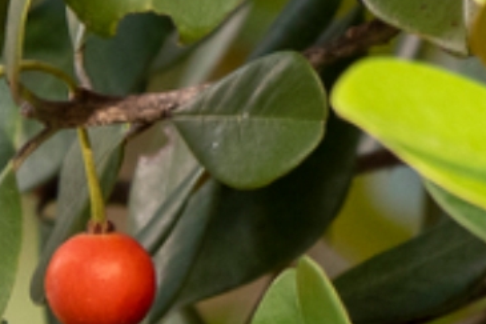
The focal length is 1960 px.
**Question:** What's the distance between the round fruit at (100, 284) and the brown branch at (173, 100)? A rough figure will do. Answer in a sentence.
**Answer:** The real-world distance between the round fruit at (100, 284) and the brown branch at (173, 100) is approximately 4 cm.

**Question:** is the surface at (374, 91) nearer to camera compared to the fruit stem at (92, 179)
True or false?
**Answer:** True

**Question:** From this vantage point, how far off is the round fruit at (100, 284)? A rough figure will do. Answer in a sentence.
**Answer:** Relative to the camera, the round fruit at (100, 284) sits at a depth of 36 cm.

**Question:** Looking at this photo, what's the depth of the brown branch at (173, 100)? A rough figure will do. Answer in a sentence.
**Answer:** In camera coordinates, the brown branch at (173, 100) has a depth of 36 cm.

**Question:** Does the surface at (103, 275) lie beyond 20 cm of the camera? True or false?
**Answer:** True

